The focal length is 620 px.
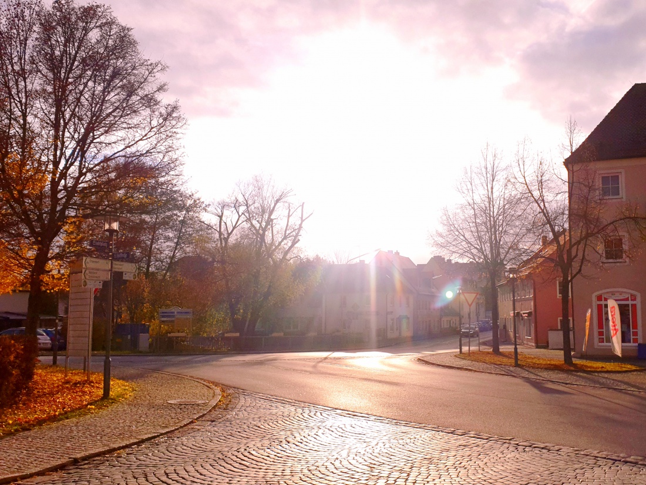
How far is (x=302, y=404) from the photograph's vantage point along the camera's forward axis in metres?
13.3

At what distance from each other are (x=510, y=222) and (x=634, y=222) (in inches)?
368

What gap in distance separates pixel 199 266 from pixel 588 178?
28920 millimetres

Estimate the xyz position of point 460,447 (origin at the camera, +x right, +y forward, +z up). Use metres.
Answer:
(1.94, 8.80, -2.90)

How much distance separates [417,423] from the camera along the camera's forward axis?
35.4ft

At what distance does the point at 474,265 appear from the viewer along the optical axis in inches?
1320

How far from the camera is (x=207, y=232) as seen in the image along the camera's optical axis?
4806 cm

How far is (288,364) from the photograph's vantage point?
989 inches

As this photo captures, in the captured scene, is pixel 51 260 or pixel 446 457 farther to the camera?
pixel 51 260

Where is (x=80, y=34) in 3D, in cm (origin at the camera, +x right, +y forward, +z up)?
(-591, 1515, 507)

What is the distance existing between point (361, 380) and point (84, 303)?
26.7 feet

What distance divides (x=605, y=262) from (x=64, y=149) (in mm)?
24562

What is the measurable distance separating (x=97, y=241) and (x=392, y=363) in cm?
1598

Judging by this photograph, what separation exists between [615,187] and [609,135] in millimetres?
2731

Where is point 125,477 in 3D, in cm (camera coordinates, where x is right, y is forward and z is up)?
(-228, 715, -270)

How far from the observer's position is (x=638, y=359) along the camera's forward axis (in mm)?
27406

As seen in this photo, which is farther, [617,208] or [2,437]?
[617,208]

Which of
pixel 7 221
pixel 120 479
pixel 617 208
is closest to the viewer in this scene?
pixel 120 479

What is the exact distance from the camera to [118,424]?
10.4 m

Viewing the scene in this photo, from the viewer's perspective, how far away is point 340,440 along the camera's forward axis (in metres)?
9.30

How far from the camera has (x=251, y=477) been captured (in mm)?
7070

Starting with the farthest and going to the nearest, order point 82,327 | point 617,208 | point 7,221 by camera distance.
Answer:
point 617,208
point 82,327
point 7,221

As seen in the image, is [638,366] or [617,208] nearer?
[638,366]
